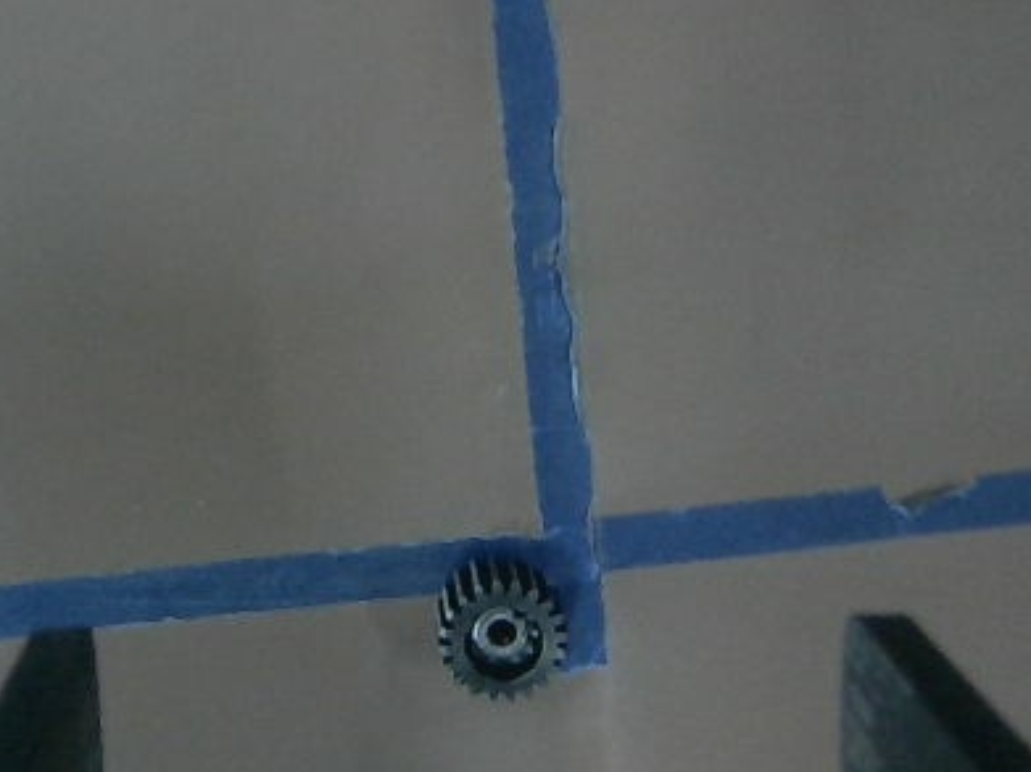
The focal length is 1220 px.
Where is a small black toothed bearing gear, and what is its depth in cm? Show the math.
Location: (502, 615)
Edge pixels: (502, 559), (502, 694)
Apparent size = 694 − 559 = 135 px
Actual size ≈ 2.2 cm
Depth = focal length × actual size ÷ apparent size = 1220 × 2.2 ÷ 135 = 19.9 cm
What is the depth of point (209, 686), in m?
0.216
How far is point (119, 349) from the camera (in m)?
0.208
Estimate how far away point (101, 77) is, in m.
0.202
